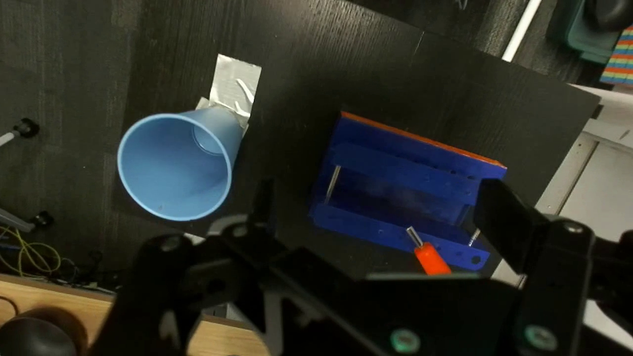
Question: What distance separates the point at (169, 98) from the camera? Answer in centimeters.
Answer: 40.4 cm

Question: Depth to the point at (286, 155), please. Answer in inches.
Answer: 16.8 in

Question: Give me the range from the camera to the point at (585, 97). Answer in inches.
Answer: 15.7 in

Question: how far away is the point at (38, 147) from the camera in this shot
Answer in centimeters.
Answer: 143.2 cm

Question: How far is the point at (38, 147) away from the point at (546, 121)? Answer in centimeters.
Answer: 171.2 cm

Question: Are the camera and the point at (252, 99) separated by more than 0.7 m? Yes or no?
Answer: no

